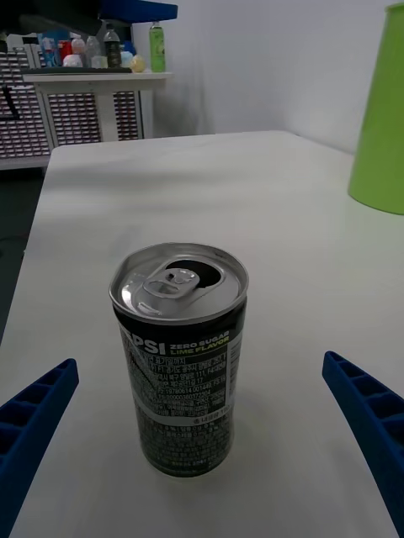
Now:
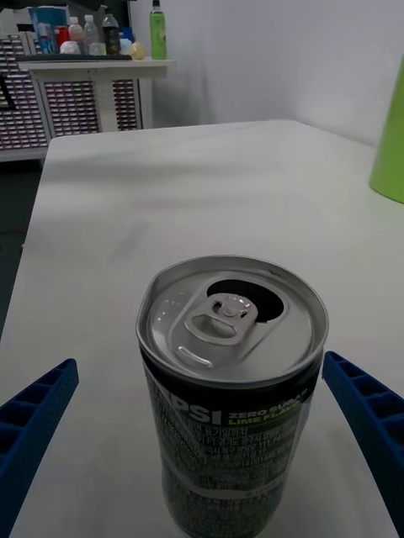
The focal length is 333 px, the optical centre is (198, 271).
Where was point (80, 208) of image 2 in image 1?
[78, 212]
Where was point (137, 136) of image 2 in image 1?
[136, 145]
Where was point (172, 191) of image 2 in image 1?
[164, 197]
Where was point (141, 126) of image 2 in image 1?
[142, 136]
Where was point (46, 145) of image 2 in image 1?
[49, 153]
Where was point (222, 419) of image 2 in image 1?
[166, 349]
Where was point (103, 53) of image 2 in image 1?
[105, 66]
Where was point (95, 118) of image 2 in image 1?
[97, 128]
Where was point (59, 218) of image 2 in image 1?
[59, 222]
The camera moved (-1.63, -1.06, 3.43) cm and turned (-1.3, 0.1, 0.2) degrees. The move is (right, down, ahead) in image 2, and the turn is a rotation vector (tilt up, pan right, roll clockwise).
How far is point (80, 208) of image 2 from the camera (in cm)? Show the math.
In image 1: (78, 212)
Lens distortion: small
Without the rotation = (78, 212) rotated by (1.3, -0.1, -0.2) degrees = (77, 205)
Parallax in x = 77 - 80 = -3 px, too small to triangulate
Depth by eye ~ 39.9 cm
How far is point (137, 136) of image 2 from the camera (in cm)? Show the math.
In image 1: (136, 145)
Lens distortion: small
Without the rotation = (136, 145) rotated by (1.3, -0.1, -0.2) degrees = (134, 136)
Parallax in x = 134 - 137 = -3 px, too small to triangulate
Depth by eye ~ 71.4 cm
